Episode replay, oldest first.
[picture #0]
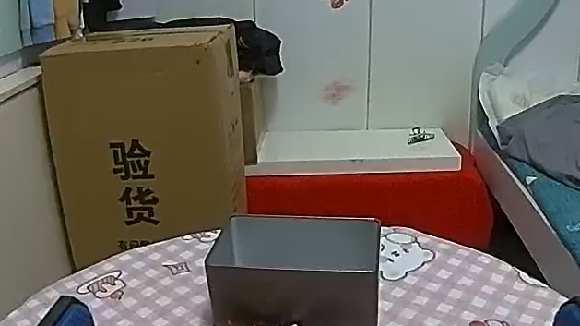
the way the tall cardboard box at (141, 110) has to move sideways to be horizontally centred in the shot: right.
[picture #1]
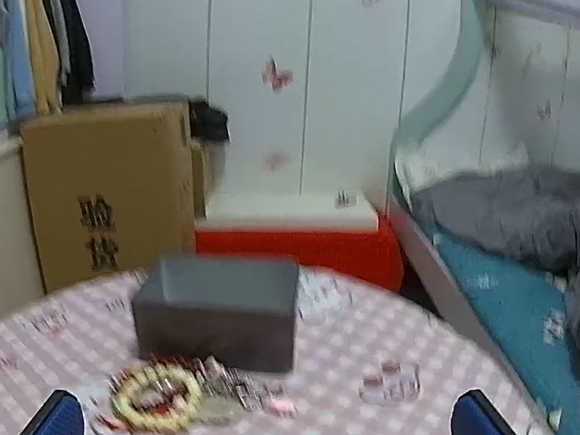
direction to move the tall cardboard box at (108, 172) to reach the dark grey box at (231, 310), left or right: right
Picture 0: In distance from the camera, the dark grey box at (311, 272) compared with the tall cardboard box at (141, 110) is closer.
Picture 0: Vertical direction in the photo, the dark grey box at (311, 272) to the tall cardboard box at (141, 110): up.
